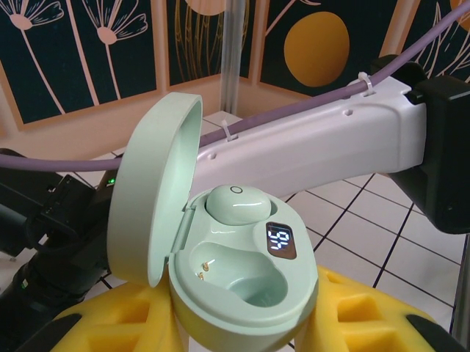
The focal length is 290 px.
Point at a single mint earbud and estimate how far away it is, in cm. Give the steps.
Position in the image: (236, 203)
Edges: (205, 205), (270, 205)
Span in the image = 270 - 205 = 65 px
Actual span ≈ 2.1 cm
Distance from the camera = focal length × actual span / span in the image = 290 × 2.1 / 65 = 9.4 cm
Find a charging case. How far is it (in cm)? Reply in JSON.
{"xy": [242, 286], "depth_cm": 7.7}
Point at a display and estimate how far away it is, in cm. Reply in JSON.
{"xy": [279, 240], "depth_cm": 8.5}
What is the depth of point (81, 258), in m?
0.21
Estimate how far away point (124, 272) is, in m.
0.06
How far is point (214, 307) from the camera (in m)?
0.06
